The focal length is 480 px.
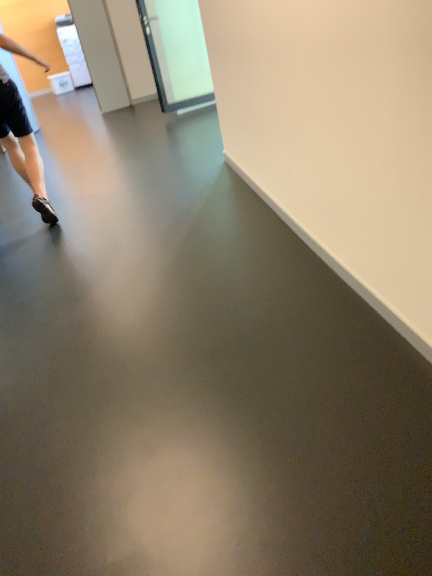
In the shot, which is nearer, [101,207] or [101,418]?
[101,418]

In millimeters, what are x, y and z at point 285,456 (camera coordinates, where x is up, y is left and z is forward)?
(-576, -233, 1624)

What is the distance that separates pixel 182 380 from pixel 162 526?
649 millimetres

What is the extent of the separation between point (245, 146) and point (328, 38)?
5.08 feet

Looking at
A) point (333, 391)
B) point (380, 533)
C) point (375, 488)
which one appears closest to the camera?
point (380, 533)

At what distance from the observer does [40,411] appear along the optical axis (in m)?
2.03

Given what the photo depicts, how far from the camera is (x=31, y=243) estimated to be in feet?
11.5

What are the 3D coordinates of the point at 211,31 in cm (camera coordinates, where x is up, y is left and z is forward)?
(181, 4, 340)

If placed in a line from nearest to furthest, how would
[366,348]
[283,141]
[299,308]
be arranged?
1. [366,348]
2. [299,308]
3. [283,141]

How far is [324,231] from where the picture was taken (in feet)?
7.99

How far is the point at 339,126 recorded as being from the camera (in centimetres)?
198

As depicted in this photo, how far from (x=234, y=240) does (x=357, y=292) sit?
0.95 metres

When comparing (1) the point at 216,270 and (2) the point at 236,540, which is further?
(1) the point at 216,270

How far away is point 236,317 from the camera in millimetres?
2326

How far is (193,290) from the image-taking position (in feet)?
8.48

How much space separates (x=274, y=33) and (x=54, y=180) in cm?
297

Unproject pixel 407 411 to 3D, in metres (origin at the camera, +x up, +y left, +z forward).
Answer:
(-0.44, -0.67, 1.69)

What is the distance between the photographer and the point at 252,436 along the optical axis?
1722mm

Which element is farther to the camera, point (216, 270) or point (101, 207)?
point (101, 207)

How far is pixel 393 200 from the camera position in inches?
68.8

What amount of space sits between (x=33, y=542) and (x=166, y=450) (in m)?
0.50

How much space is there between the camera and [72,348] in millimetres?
2348

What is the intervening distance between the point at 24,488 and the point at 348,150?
179 cm
